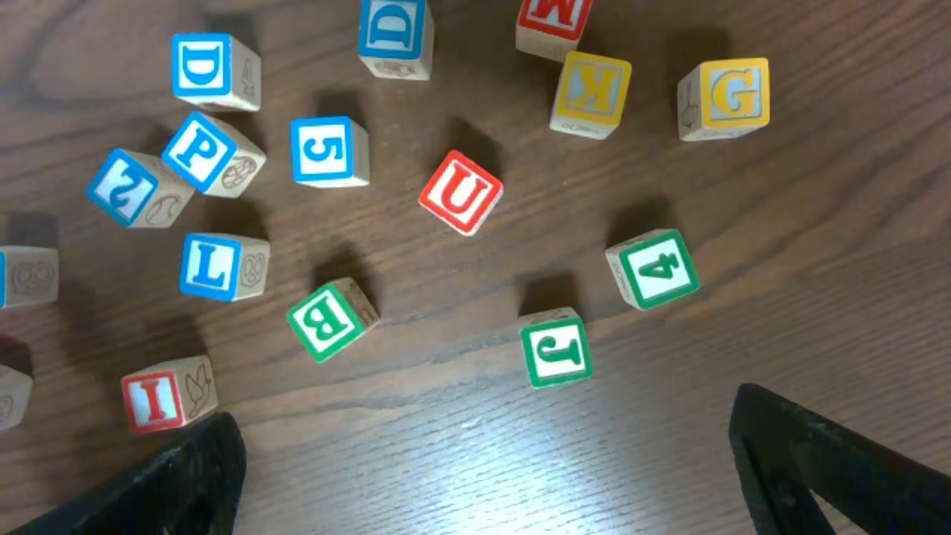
In OpenGL-style texture coordinates with v = 0 at the bottom of the image, which has the smaller v, the yellow-faced cube at (724,89) or the blue-lettered cube at (226,259)?
Answer:
The blue-lettered cube
When the yellow-faced cube at (724,89) and the blue-lettered cube at (226,259) are slid together sideways, which edge of the yellow-faced cube at (724,89) makes contact, right or left?
Answer:
Left
To nest the blue-lettered cube at (226,259) onto the yellow-faced cube at (724,89), which horizontal direction must the blue-lettered cube at (226,259) move as the camera sees it: right or left?
Answer:
Right
